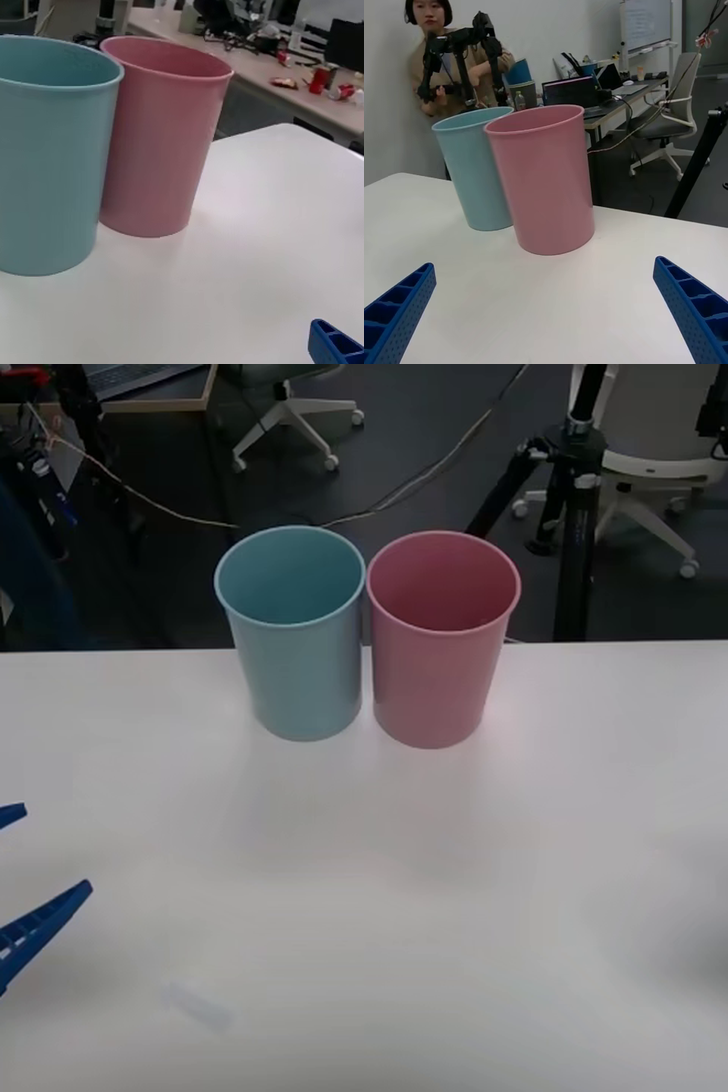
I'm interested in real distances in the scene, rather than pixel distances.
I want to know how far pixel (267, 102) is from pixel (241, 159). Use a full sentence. The estimated distance from pixel (241, 159) to pixel (267, 102) is 965mm.
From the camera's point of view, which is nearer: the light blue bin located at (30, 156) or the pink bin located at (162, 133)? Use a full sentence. Between the light blue bin located at (30, 156) and the pink bin located at (162, 133), the lens is nearest to the light blue bin.
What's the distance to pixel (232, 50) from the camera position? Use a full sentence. Pixel (232, 50) appears at a camera distance of 2233mm.
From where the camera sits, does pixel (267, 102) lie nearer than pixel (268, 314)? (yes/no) no
